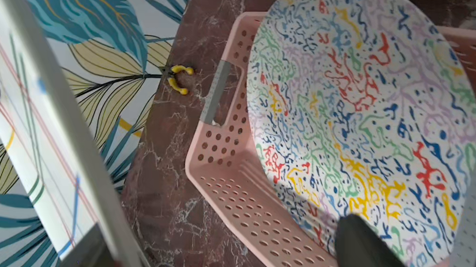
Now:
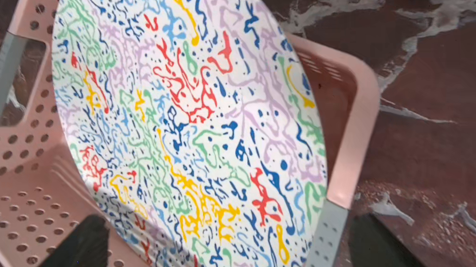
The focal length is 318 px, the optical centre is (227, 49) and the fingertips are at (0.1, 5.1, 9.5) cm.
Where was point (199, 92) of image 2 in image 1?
[363, 84]
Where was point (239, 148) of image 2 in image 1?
[400, 126]
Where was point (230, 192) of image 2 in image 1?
[395, 169]
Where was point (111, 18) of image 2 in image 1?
[292, 40]
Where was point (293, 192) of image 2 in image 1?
[454, 157]
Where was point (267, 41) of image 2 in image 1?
[417, 31]
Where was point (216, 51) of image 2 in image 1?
[376, 49]
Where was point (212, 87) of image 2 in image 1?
[373, 78]
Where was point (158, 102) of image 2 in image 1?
[329, 99]
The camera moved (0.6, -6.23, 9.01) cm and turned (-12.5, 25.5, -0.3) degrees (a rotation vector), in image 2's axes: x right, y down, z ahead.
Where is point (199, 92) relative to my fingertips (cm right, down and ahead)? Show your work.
Same point in image 1: (363, 84)
Lens distortion: small
Without the rotation = (363, 84) rotated by (12.5, -25.5, 0.3) degrees = (213, 13)
Shift in y = 13 − 92 = -79 px
Pixels from centre = 13 − 49 = -36 px
Depth = (focal length × move down − pixels from centre × move ahead) / shift = (318 × (-6.23) − (-36) × 9.01) / (-79) = (-1981.14 − (-324.36)) / (-79) = -1656.78 / (-79) = 21.0 cm
Right of the camera ≈ -1.8 cm
Down from the camera ≈ 2.6 cm
From the fingertips = (right, down, depth) − fingertips = (-1.8, 2.6, 21.0) − (0.1, 5.1, 9.5) = (-1.9, -2.5, 11.5) cm
Between the fingers? no
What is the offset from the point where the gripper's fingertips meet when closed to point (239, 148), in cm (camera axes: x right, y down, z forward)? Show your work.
Same point in image 1: (400, 126)
Lens distortion: small
Without the rotation = (400, 126) rotated by (12.5, -25.5, 0.3) degrees = (241, 50)
Shift in y = 50 − 148 = -98 px
Pixels from centre = 50 − 49 = 1 px
Depth = (focal length × move down − pixels from centre × move ahead) / shift = (318 × (-6.23) − 1 × 9.01) / (-98) = (-1981.14 − 9.01) / (-98) = -1990.15 / (-98) = 20.3 cm
Right of the camera ≈ 0.8 cm
Down from the camera ≈ 5.9 cm
From the fingertips = (right, down, depth) − fingertips = (0.8, 5.9, 20.3) − (0.1, 5.1, 9.5) = (0.7, 0.8, 10.8) cm
Between the fingers? no
